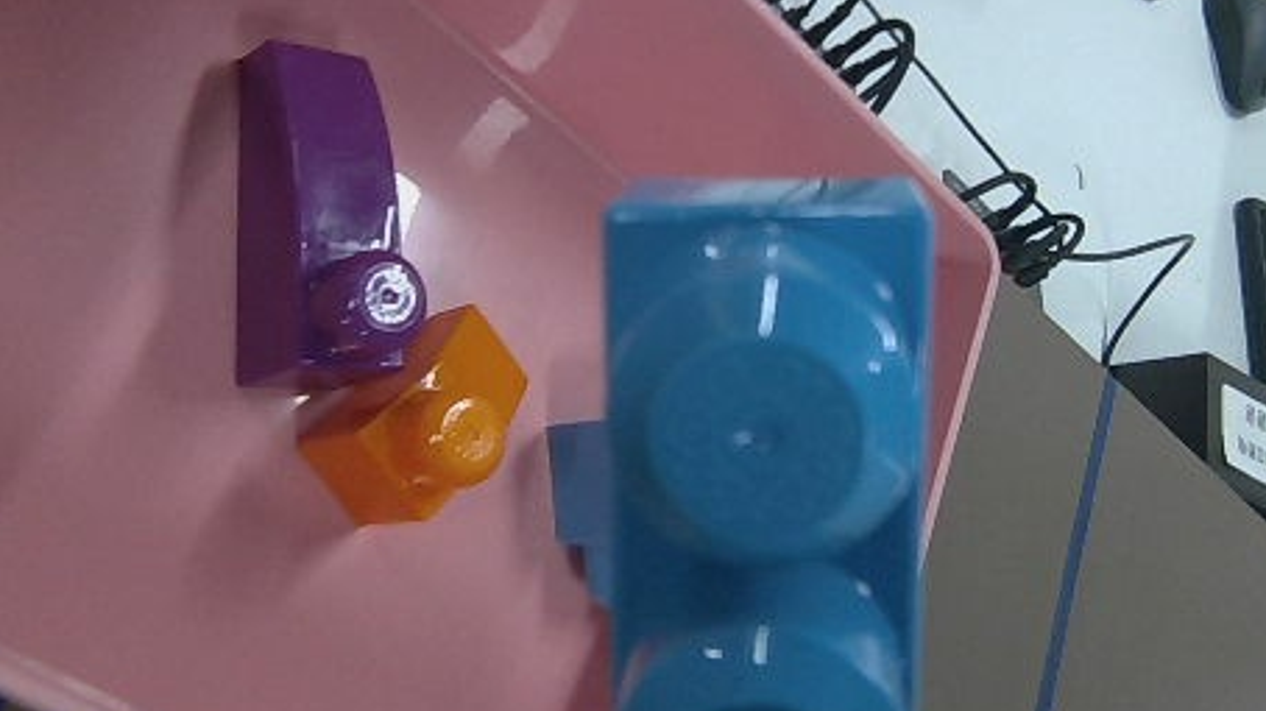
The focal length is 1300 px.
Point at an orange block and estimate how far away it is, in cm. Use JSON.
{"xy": [416, 436], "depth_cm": 33.2}
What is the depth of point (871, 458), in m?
0.111
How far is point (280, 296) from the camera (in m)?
0.338
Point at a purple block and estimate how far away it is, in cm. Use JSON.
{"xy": [327, 285], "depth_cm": 32.7}
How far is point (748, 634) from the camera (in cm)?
11.6
